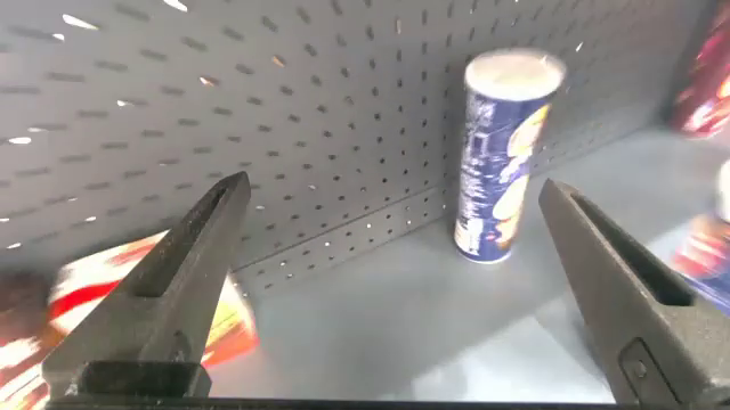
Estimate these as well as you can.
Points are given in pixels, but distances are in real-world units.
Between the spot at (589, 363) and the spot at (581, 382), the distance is 0.8 inches.
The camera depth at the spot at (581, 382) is 12.9 inches.
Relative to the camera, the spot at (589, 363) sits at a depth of 13.2 inches.
